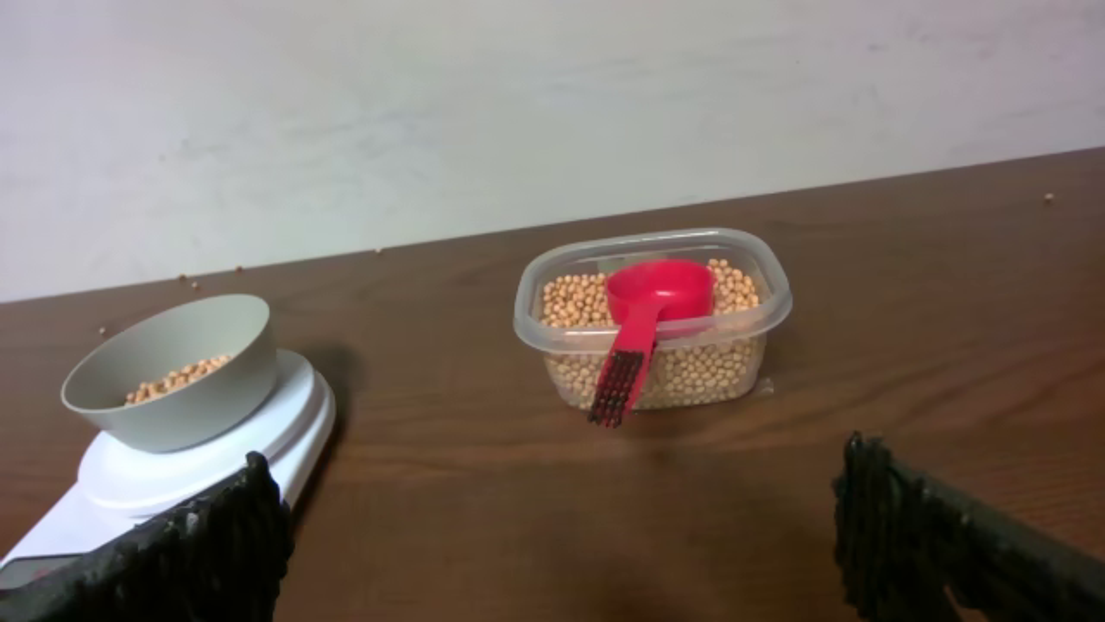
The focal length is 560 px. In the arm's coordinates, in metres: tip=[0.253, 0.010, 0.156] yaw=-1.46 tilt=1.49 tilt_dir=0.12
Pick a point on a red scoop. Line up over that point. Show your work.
Red scoop: at (677, 282)
Where the gripper would land: below the image
Error right in the image ≈ 0.066 m
Error up in the image ≈ 0.245 m
Image right, in the arm's axes = (cos(yaw), sin(yaw)) = (cos(-1.46), sin(-1.46)) = (0.111, -0.994)
Image up, in the arm's axes = (-sin(yaw), cos(yaw)) = (0.994, 0.111)
Move = error right × image right + error up × image up = 0.066 × (0.111, -0.994) + 0.245 × (0.994, 0.111) = (0.251, -0.038) m
Goal = tip + move = (0.253, 0.010) + (0.251, -0.038) = (0.504, -0.028) m
Distance to move = √(0.251² + (-0.038)²) = 0.254 m
Lined up before moving (within 0.02 m)? 0.254 ≥ 0.02, so no
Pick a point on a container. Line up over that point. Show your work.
Container: at (708, 360)
Where the gripper would land: below the image
Error right in the image ≈ 0.071 m
Error up in the image ≈ 0.196 m
Image right, in the arm's axes = (cos(yaw), sin(yaw)) = (cos(-1.46), sin(-1.46)) = (0.111, -0.994)
Image up, in the arm's axes = (-sin(yaw), cos(yaw)) = (0.994, 0.111)
Move = error right × image right + error up × image up = 0.071 × (0.111, -0.994) + 0.196 × (0.994, 0.111) = (0.203, -0.049) m
Goal = tip + move = (0.253, 0.010) + (0.203, -0.049) = (0.456, -0.039) m
Distance to move = √(0.203² + (-0.049)²) = 0.209 m
Lined up before moving (within 0.02 m)? 0.209 ≥ 0.02, so no
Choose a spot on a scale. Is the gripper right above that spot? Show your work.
Scale: at (132, 484)
Where the gripper would land: below the image
Error right in the image ≈ -0.260 m
Error up in the image ≈ 0.159 m
Image right, in the arm's axes = (cos(yaw), sin(yaw)) = (cos(-1.46), sin(-1.46)) = (0.111, -0.994)
Image up, in the arm's axes = (-sin(yaw), cos(yaw)) = (0.994, 0.111)
Move = error right × image right + error up × image up = -0.260 × (0.111, -0.994) + 0.159 × (0.994, 0.111) = (0.129, 0.276) m
Goal = tip + move = (0.253, 0.010) + (0.129, 0.276) = (0.382, 0.286) m
Distance to move = √(0.129² + 0.276²) = 0.305 m
Lined up (within 0.02 m)? 0.305 ≥ 0.02, so no
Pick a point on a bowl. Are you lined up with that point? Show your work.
Bowl: at (213, 327)
Where the gripper would land: below the image
Error right in the image ≈ -0.257 m
Error up in the image ≈ 0.272 m
Image right, in the arm's axes = (cos(yaw), sin(yaw)) = (cos(-1.46), sin(-1.46)) = (0.111, -0.994)
Image up, in the arm's axes = (-sin(yaw), cos(yaw)) = (0.994, 0.111)
Move = error right × image right + error up × image up = -0.257 × (0.111, -0.994) + 0.272 × (0.994, 0.111) = (0.242, 0.286) m
Goal = tip + move = (0.253, 0.010) + (0.242, 0.286) = (0.495, 0.296) m
Distance to move = √(0.242² + 0.286²) = 0.375 m
Lined up (within 0.02 m)? 0.375 ≥ 0.02, so no
